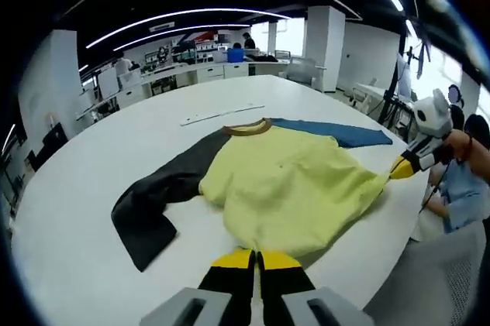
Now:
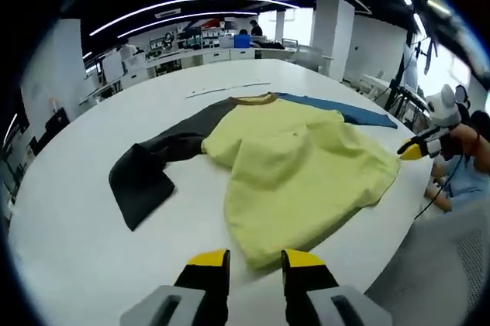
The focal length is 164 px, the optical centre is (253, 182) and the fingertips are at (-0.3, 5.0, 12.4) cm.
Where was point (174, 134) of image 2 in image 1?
[172, 173]
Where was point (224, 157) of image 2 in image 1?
[221, 198]
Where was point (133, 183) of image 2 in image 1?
[136, 226]
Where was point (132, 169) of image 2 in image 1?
[134, 214]
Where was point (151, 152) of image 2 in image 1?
[151, 193]
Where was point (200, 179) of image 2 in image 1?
[199, 221]
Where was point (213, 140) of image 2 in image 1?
[210, 180]
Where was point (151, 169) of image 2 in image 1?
[151, 215]
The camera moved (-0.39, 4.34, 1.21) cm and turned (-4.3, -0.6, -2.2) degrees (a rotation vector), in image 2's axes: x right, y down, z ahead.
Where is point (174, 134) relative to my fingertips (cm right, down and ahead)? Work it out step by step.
Same point in image 1: (172, 173)
Lens distortion: too large to triangulate
Depth ≈ 25.8 cm
Right of the camera ≈ -14.0 cm
Down from the camera ≈ -8.6 cm
From the fingertips = (right, down, depth) − fingertips = (-14.0, -8.6, 25.8) − (-0.3, 5.0, 12.4) = (-13.7, -13.6, 13.4) cm
Between the fingers? no
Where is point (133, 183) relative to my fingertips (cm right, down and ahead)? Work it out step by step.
Same point in image 1: (136, 226)
Lens distortion: too large to triangulate
Depth ≈ 19.4 cm
Right of the camera ≈ -17.7 cm
Down from the camera ≈ 0.2 cm
From the fingertips = (right, down, depth) − fingertips = (-17.7, 0.2, 19.4) − (-0.3, 5.0, 12.4) = (-17.4, -4.8, 7.0) cm
Between the fingers? no
